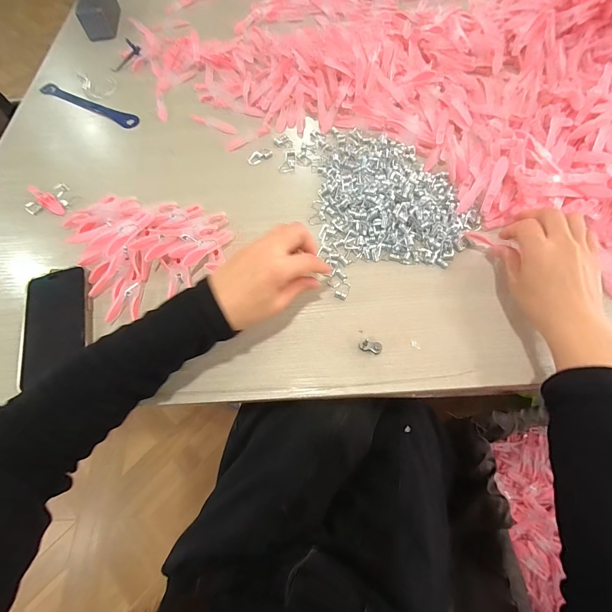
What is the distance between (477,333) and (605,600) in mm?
211

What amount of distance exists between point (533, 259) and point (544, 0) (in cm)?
54.3

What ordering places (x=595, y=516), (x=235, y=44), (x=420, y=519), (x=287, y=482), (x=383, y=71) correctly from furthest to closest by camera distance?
(x=235, y=44), (x=383, y=71), (x=420, y=519), (x=287, y=482), (x=595, y=516)

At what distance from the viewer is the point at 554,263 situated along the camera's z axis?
0.969ft

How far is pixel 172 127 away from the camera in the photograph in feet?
1.627

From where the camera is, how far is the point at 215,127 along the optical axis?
49.2cm

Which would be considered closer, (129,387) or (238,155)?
(129,387)

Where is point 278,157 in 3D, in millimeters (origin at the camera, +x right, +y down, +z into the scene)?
(-40, -217, 462)

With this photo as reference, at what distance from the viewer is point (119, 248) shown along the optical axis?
36.9 centimetres

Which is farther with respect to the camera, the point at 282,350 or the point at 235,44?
the point at 235,44

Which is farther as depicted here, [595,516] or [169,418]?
[169,418]

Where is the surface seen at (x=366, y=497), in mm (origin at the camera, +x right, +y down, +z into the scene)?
(87, 275, 458)

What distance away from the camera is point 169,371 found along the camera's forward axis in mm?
288

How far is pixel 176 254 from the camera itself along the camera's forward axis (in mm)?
379

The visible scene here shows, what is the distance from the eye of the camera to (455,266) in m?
0.381

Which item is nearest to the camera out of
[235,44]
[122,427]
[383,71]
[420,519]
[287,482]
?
[287,482]

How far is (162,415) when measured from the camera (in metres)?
0.979

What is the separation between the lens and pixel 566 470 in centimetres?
27.3

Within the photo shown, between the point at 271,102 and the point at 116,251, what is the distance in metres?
0.339

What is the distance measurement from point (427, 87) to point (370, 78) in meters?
0.089

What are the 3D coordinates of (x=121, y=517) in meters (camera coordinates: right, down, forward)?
(-0.519, 0.594, 0.891)

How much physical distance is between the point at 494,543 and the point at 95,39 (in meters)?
1.185

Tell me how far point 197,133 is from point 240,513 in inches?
21.01
